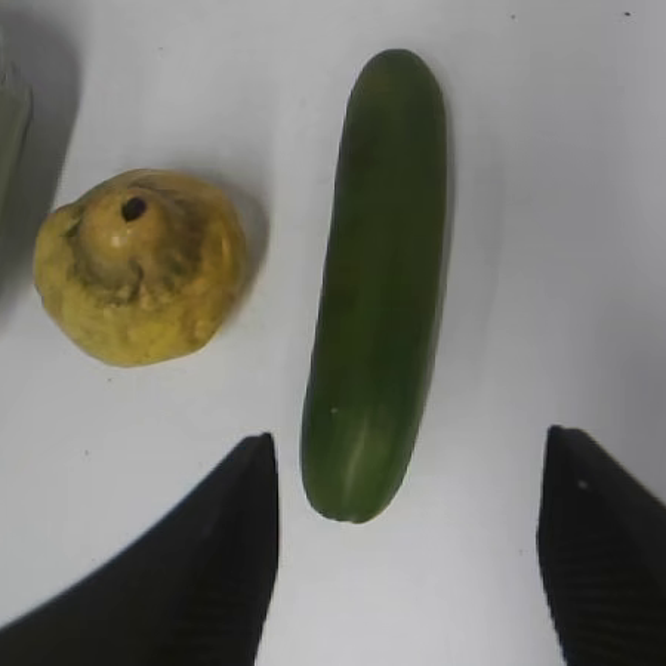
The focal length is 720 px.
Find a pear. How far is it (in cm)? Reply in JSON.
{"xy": [136, 267], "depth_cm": 22.4}
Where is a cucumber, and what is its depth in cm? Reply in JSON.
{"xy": [378, 281], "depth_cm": 25.1}
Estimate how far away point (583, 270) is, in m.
0.287
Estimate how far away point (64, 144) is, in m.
0.308
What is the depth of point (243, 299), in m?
0.294
